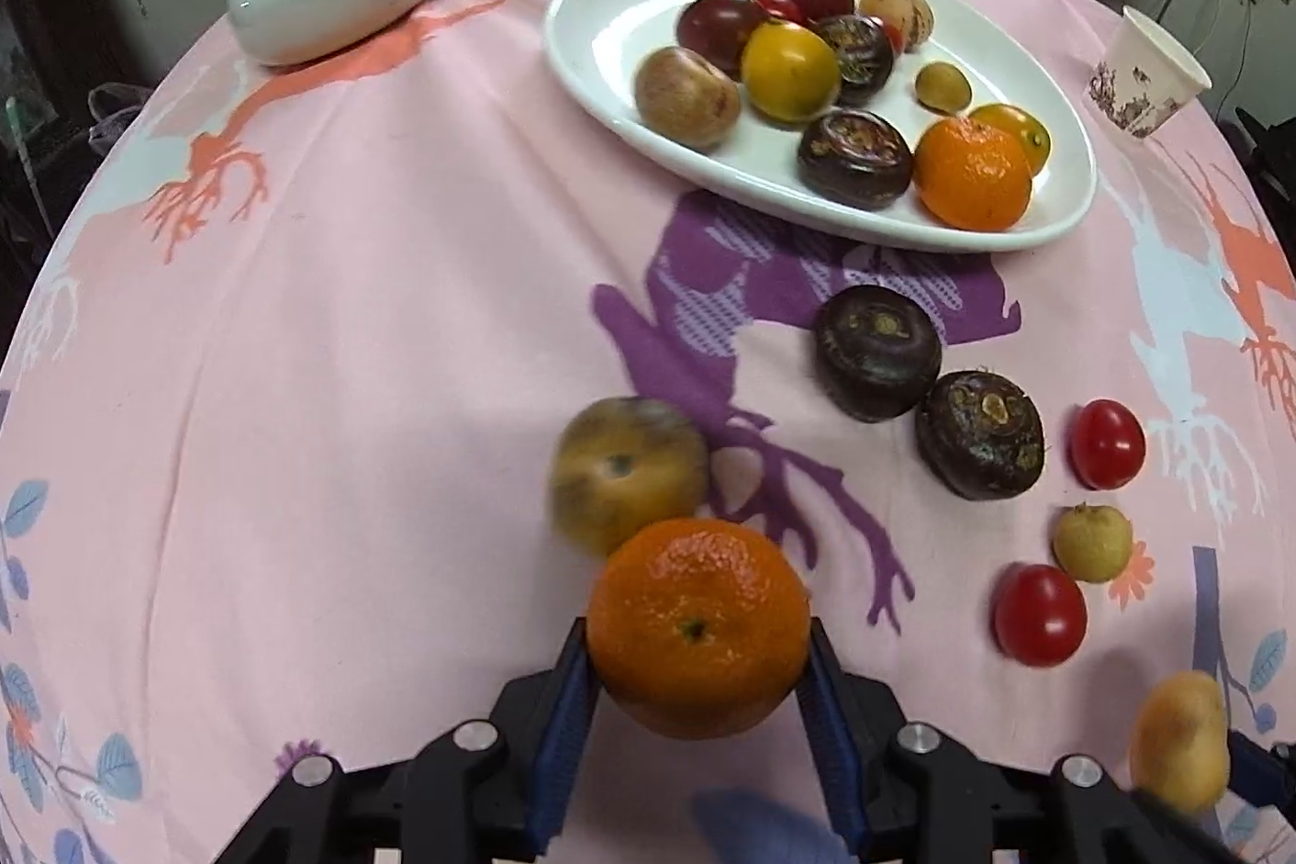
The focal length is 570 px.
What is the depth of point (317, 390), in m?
0.153
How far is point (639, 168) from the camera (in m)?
0.182
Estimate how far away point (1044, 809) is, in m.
0.063
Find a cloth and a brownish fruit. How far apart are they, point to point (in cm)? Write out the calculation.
Cloth: pixel (329, 364), depth ≈ 15.5 cm
Brownish fruit: pixel (627, 488), depth ≈ 13.0 cm
Difference across the image ≈ 11.3 cm
Depth difference = 15.5 - 13.0 = 2.5 cm
Distance = √(difference across the image² + depth difference²) = √(11.3² + 2.5²) = 11.6 cm
